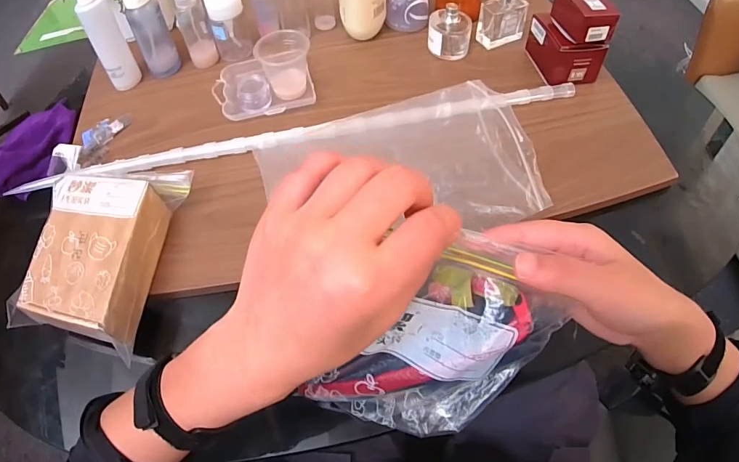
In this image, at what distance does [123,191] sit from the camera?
0.385m

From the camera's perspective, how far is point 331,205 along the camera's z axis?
0.622 ft

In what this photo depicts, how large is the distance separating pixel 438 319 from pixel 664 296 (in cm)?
13.8

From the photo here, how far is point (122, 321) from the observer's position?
1.122 feet

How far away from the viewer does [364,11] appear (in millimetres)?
515

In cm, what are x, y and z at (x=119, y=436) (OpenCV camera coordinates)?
(-15.4, 14.0, 23.3)

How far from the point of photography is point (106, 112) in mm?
512

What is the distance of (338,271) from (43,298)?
325 millimetres

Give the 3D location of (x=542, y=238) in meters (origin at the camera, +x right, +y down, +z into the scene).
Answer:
(0.098, 0.007, 0.241)

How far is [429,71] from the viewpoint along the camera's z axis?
534 mm

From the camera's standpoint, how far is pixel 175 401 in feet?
0.709

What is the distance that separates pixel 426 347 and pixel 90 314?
10.88 inches

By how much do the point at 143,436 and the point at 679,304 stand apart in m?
0.343

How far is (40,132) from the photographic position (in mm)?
475

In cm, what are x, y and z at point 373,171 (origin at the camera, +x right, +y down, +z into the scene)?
(0.2, -2.6, 19.4)

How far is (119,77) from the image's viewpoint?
0.510 m
